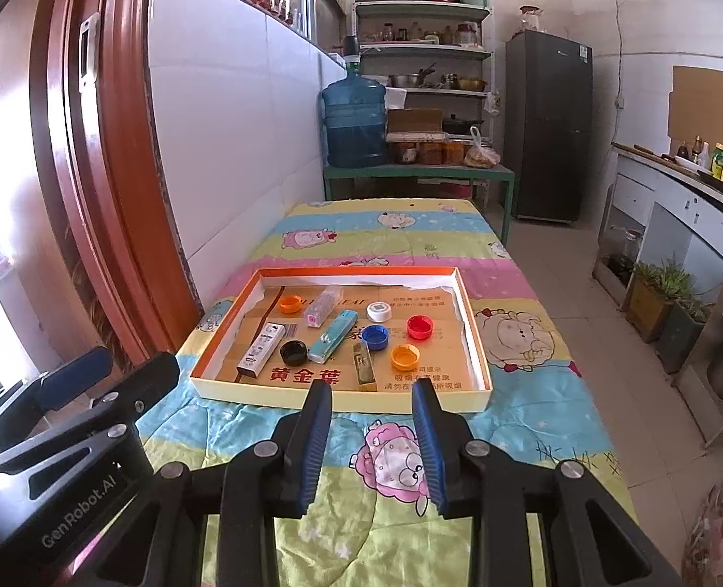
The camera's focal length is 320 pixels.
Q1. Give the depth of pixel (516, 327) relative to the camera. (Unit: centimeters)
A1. 37.4 cm

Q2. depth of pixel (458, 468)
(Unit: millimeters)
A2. 70 mm

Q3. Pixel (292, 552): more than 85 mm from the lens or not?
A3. yes

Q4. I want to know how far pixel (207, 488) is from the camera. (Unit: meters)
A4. 0.064 m

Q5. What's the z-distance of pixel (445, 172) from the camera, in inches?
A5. 47.9 in

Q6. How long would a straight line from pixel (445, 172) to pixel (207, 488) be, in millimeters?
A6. 1335 mm

